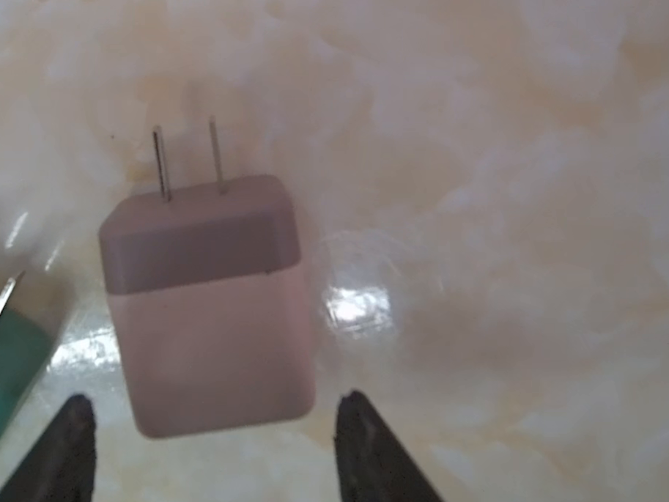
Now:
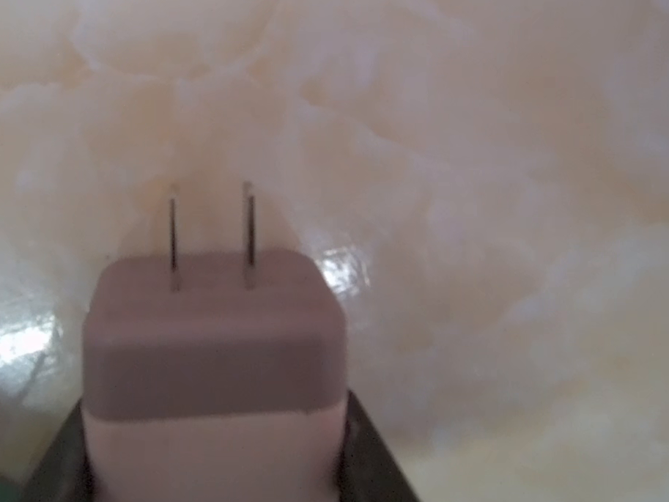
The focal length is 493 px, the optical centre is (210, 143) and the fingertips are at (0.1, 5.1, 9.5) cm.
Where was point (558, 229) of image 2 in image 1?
[485, 128]
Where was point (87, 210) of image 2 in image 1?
[99, 97]
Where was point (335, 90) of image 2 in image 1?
[292, 6]
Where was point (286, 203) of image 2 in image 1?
[255, 97]
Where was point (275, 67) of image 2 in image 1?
out of view
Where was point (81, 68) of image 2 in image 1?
out of view
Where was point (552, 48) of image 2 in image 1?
out of view
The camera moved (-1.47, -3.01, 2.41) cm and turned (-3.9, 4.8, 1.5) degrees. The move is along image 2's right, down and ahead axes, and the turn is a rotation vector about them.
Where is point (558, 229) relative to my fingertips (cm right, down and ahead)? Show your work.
Same point in image 1: (485, 128)
Lens distortion: small
With the camera's turn undone = (485, 128) rotated by (3.9, -4.8, -1.5) degrees = (433, 89)
Parallax in y = 89 − 229 = -140 px
Pixels from centre = 89 − 143 = -54 px
Depth = (focal length × move down − pixels from centre × move ahead) / parallax = (493 × (-3.01) − (-54) × 2.41) / (-140) = (-1483.93 − (-130.14)) / (-140) = -1353.79 / (-140) = 9.7 cm
Right of the camera = (x − centre x) × depth / focal length = (558 − 210) × 9.7 / 493 = 6.8 cm
Down from the camera = (y − centre y) × depth / focal length = (229 − 143) × 9.7 / 493 = 1.7 cm
From the fingertips = (right, down, depth) − fingertips = (6.8, 1.7, 9.7) − (0.1, 5.1, 9.5) = (6.7, -3.4, 0.2) cm
Is that point where the fingertips would close? no
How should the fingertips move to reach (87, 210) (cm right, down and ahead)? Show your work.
Same point in image 1: (99, 97)
Lens distortion: small
With the camera's turn undone = (99, 97) rotated by (3.9, -4.8, -1.5) degrees = (52, 65)
Parallax in y = 65 − 210 = -145 px
Pixels from centre = 65 − 143 = -78 px
Depth = (focal length × move down − pixels from centre × move ahead) / parallax = (493 × (-3.01) − (-78) × 2.41) / (-145) = (-1483.93 − (-187.98)) / (-145) = -1295.95 / (-145) = 8.9 cm
Right of the camera = (x − centre x) × depth / focal length = (87 − 210) × 8.9 / 493 = -2.2 cm
Down from the camera = (y − centre y) × depth / focal length = (210 − 143) × 8.9 / 493 = 1.2 cm
From the fingertips = (right, down, depth) − fingertips = (-2.2, 1.2, 8.9) − (0.1, 5.1, 9.5) = (-2.3, -3.9, -0.6) cm
Is that point where the fingertips would close? no
